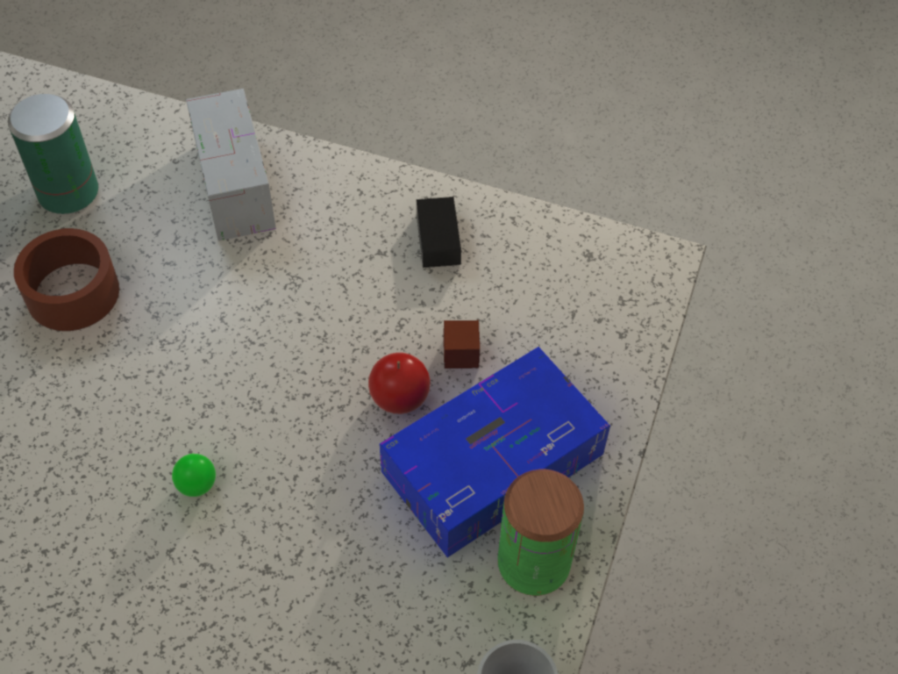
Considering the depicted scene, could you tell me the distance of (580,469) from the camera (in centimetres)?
116.9

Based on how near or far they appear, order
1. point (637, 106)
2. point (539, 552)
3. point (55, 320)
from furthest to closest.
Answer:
point (637, 106), point (55, 320), point (539, 552)

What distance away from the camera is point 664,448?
2.040 m

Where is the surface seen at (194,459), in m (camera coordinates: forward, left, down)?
(1.127, 0.232, 0.112)

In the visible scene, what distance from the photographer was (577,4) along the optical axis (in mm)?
2638

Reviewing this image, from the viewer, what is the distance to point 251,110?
2.453m

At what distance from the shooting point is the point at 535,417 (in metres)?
1.137

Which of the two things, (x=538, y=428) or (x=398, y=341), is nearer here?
(x=538, y=428)

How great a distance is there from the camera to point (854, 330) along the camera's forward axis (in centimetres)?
217.8

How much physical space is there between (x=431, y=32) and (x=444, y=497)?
1.686 m

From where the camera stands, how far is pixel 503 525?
40.74 inches

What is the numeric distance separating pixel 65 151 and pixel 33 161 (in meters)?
0.034

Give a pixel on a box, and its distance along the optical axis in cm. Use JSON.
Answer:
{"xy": [490, 448], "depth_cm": 111.8}

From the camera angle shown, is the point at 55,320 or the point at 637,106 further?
the point at 637,106

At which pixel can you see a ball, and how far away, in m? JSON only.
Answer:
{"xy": [194, 475], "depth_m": 1.120}

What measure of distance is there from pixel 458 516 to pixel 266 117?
60.26 inches

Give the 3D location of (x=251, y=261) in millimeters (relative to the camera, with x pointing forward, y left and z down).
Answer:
(1303, 208, -80)

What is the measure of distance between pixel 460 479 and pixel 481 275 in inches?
10.87

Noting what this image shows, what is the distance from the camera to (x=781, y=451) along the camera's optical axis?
204.0 centimetres
